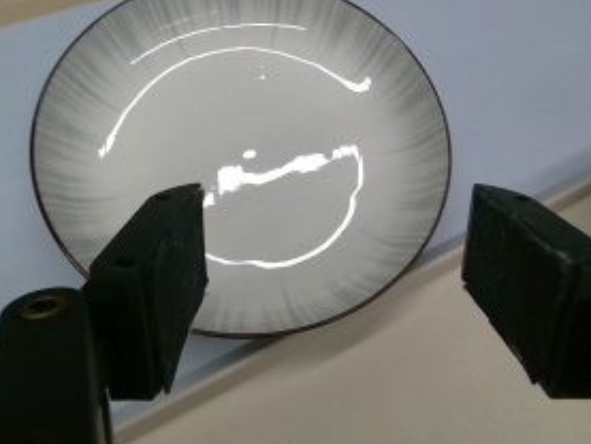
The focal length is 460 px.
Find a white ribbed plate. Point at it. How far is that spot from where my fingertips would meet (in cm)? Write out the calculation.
Where the fingertips would meet: pixel (344, 248), depth: about 11.4 cm
White ribbed plate: pixel (242, 144), depth: about 22.8 cm
Forward = object depth - fingertip depth = 22.8 - 11.4 = 11.4 cm
Right of the fingertips: about -4.1 cm
Down from the fingertips: about -4.4 cm
Straight-line distance = sqrt(forward^2 + right^2 + down^2) = sqrt(11.4^2 + (-4.1)^2 + (-4.4)^2) = 12.9 cm
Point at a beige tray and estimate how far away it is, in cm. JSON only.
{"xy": [406, 387], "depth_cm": 19.6}
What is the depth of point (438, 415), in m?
0.19
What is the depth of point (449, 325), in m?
0.21
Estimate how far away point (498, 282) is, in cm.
9.1
